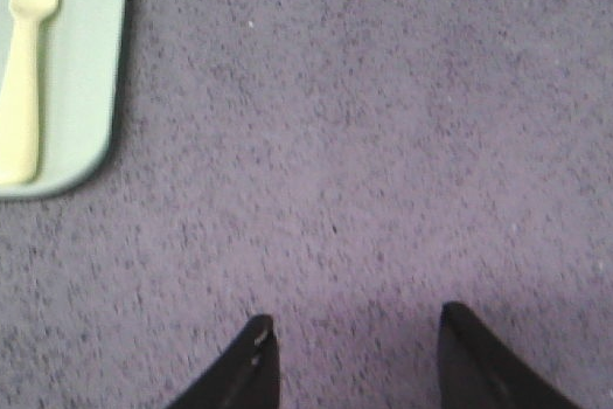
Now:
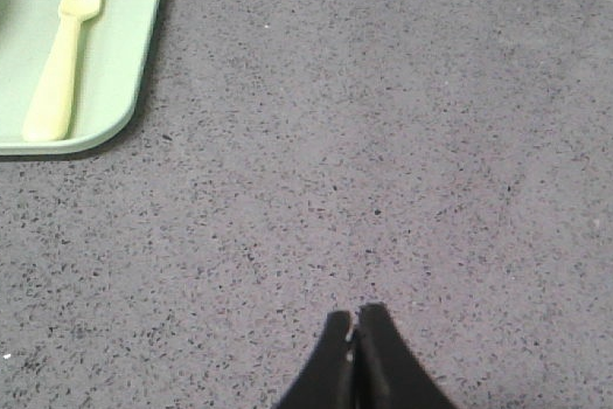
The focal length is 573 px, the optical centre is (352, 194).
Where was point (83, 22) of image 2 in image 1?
[40, 22]
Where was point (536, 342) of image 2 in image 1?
hidden
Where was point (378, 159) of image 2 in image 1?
[379, 194]
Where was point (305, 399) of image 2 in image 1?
on the gripper
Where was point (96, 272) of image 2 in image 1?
[84, 337]
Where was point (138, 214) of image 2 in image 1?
[124, 265]
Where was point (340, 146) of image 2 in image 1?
[338, 178]
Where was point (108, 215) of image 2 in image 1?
[90, 267]
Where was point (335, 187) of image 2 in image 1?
[334, 229]
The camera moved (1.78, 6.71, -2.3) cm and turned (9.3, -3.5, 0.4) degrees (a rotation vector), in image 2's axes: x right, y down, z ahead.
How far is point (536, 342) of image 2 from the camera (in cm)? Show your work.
Match in image 1: hidden, so can't triangulate
Depth ≈ 25.6 cm
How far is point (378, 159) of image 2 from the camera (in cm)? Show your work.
Match in image 1: (379, 194)
Lens distortion: small
Corrected for the turn = (379, 194) rotated by (-9.3, 3.5, -0.4) degrees = (415, 288)
Shift in y = 288 - 159 = 129 px
Pixels from centre = 288 - 194 = 94 px
Depth = (focal length * move down - pixels from centre * move ahead) / shift = (573 * 6.71 - 94 * (-2.3)) / 129 = (3844.83 - (-216.2)) / 129 = 4061.03 / 129 = 31.5 cm
